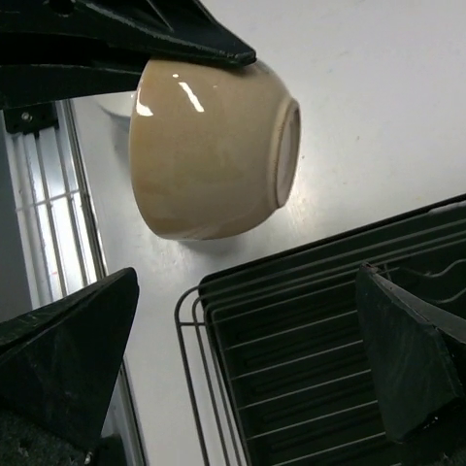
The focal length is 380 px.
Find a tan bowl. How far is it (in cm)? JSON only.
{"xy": [215, 131], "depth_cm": 16.2}
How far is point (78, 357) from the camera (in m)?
0.10
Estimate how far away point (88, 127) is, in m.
0.52
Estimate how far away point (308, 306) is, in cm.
41.2
